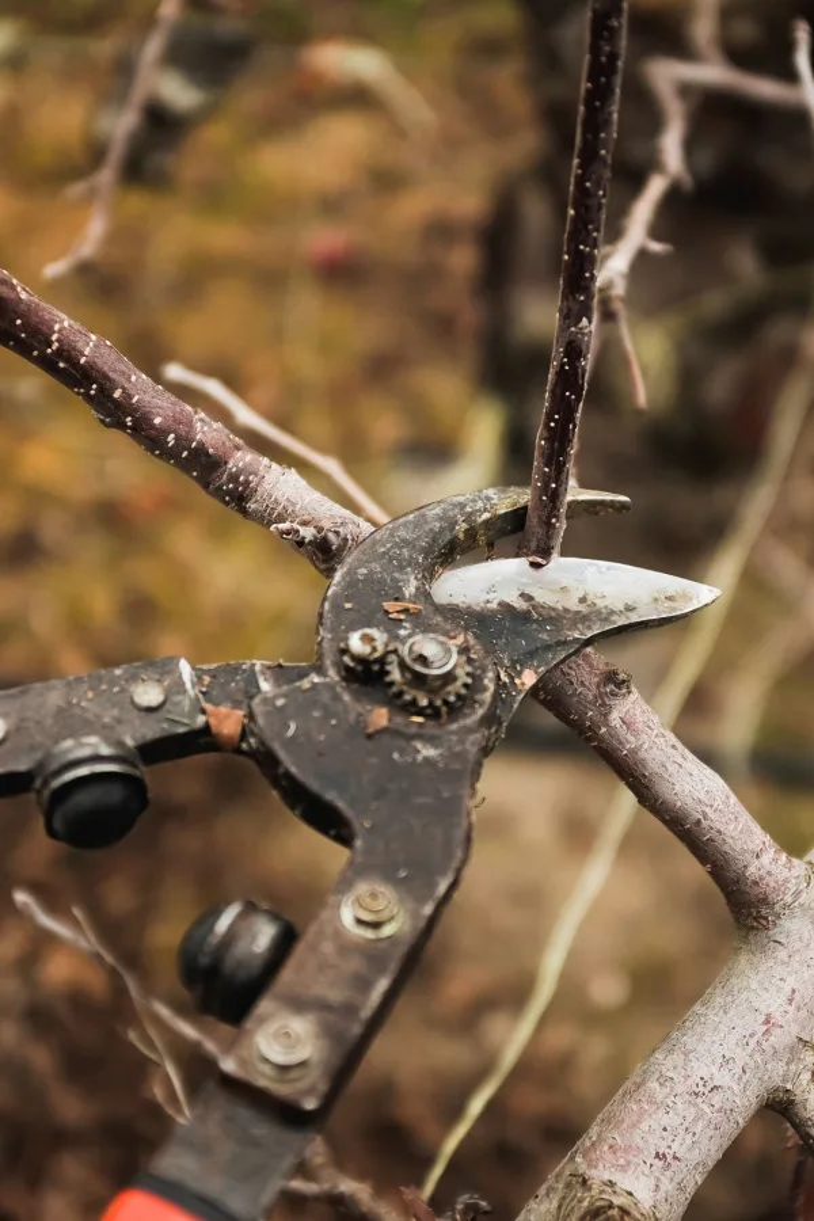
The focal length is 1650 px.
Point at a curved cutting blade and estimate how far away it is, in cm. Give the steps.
Location: (560, 605)
Edge pixels: (441, 605), (718, 594)
Size in pixels = √((718 - 441)² + (605 - 594)²) = 277 px
True size ≈ 6.1 cm
Distance from the camera = focal length × true size / size in pixels = 1650 × 6.1 / 277 = 36.3 cm
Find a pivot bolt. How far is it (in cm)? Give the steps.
Location: (428, 674)
Edge pixels: (384, 661), (468, 687)
Size in pixels = √((468 - 384)² + (687 - 661)²) = 88 px
True size ≈ 1.8 cm
Distance from the camera = focal length × true size / size in pixels = 1650 × 1.8 / 88 = 33.8 cm
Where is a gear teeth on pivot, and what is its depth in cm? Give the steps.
Location: (426, 693)
Edge pixels: (384, 681), (468, 691)
Size in pixels = √((468 - 384)² + (691 - 681)²) = 85 px
True size ≈ 1.8 cm
Distance from the camera = focal length × true size / size in pixels = 1650 × 1.8 / 85 = 34.9 cm
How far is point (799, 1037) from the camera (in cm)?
35.3
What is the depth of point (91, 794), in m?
0.332
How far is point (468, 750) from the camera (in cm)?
34.2
